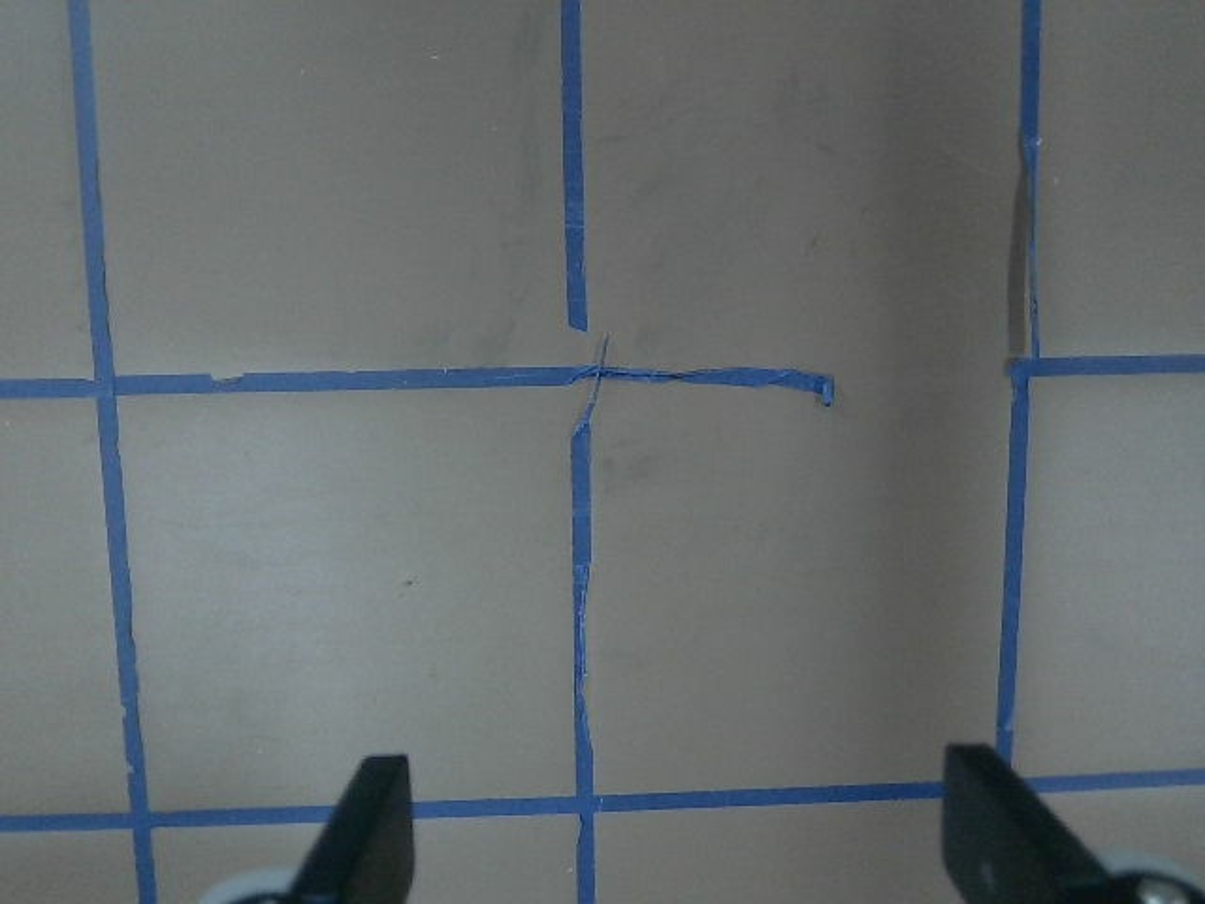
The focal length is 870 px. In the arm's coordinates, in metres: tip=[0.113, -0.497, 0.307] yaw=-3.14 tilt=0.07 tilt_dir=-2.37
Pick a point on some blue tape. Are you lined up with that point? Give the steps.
Blue tape: at (571, 117)
Spot straight below the gripper: (605, 531)
Error right in the image ≈ -0.015 m
Error up in the image ≈ 0.213 m
Image right, in the arm's axes = (cos(yaw), sin(yaw)) = (cos(-3.14), sin(-3.14)) = (-1.000, -0.002)
Image up, in the arm's axes = (-sin(yaw), cos(yaw)) = (0.002, -1.000)
Move = error right · image right + error up · image up = -0.015 · (-1.000, -0.002) + 0.213 · (0.002, -1.000) = (0.015, -0.213) m
Goal = tip + move = (0.113, -0.497) + (0.015, -0.213) = (0.128, -0.710) m
Distance to move = √(0.015² + (-0.213)²) = 0.214 m
Lined up (within 0.02 m)? 0.214 ≥ 0.02, so no
